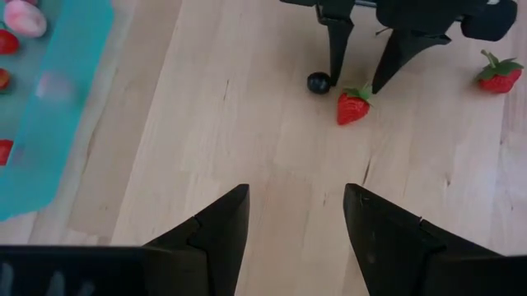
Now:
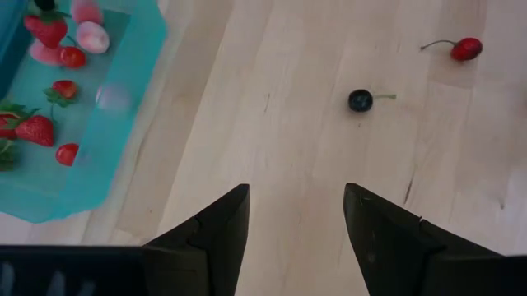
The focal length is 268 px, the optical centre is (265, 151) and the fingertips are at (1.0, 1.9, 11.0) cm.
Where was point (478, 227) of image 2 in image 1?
[428, 204]
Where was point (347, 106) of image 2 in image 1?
[306, 89]
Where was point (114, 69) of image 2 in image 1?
[52, 55]
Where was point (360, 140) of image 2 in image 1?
[319, 123]
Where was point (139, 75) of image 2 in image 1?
[83, 62]
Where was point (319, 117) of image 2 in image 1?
[278, 102]
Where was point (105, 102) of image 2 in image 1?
[44, 93]
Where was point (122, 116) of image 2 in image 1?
[66, 108]
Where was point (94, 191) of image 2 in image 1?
[38, 191]
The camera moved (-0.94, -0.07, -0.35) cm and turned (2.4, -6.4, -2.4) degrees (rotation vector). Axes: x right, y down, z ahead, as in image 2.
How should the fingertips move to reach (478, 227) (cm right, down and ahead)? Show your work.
Same point in image 1: (428, 204)
Lens distortion: small
Corrected for the turn = (428, 204) rotated by (-2.4, 6.4, 2.4) degrees = (471, 229)
Parallax in x = 471 - 478 = -7 px, too small to triangulate
Estimated depth ≈ 26.2 cm
Right of the camera ≈ 21.1 cm
Down from the camera ≈ 7.5 cm
Offset = (right, down, depth) - fingertips = (21.1, 7.5, 26.2) - (1.0, 1.9, 11.0) = (20.1, 5.6, 15.2) cm
Between the fingers? no
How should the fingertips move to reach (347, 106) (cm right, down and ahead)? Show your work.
Same point in image 1: (306, 89)
Lens distortion: small
Corrected for the turn = (306, 89) rotated by (-2.4, 6.4, 2.4) degrees = (339, 102)
Parallax in x = 339 - 347 = -8 px, too small to triangulate
Estimated depth ≈ 29.1 cm
Right of the camera = (x - centre x) * depth / focal length = (347 - 265) * 29.1 / 268 = 8.9 cm
Down from the camera = (y - centre y) * depth / focal length = (106 - 151) * 29.1 / 268 = -4.9 cm
Offset = (right, down, depth) - fingertips = (8.9, -4.9, 29.1) - (1.0, 1.9, 11.0) = (7.9, -6.8, 18.1) cm
Between the fingers? no
